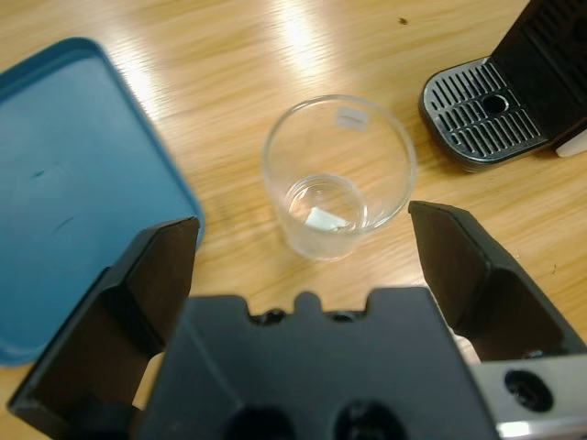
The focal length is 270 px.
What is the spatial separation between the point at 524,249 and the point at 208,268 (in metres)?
0.23

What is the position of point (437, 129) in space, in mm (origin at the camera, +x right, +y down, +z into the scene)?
(98, -77, 194)

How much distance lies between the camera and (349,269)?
0.19 metres

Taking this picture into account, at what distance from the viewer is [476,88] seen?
0.670 ft

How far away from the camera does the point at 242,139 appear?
220mm

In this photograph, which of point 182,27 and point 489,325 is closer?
point 489,325

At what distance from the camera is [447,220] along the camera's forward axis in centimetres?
9.1

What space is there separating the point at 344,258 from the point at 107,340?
15.0 centimetres

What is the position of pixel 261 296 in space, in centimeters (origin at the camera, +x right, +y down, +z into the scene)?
(-2.6, 4.0, 18.7)

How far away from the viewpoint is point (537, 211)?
206 millimetres

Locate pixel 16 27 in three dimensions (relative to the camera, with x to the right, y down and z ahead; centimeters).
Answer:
(-28.7, -21.3, 25.4)

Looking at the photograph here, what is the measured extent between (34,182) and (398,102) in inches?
11.82

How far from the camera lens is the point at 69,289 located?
18.8cm

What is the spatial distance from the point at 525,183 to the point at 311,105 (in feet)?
0.62

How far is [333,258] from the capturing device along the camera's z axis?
0.19 metres

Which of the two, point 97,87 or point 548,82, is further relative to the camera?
point 97,87

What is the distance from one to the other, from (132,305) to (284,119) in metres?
0.10

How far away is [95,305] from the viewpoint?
0.220ft

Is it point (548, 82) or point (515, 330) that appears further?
point (548, 82)

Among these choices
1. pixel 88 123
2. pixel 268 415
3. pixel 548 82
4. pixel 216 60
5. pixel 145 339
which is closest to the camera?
pixel 268 415

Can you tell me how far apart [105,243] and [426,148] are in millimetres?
256

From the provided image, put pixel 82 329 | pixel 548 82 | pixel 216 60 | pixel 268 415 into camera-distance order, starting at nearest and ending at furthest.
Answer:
pixel 268 415, pixel 82 329, pixel 548 82, pixel 216 60

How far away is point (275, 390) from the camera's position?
4.2 centimetres
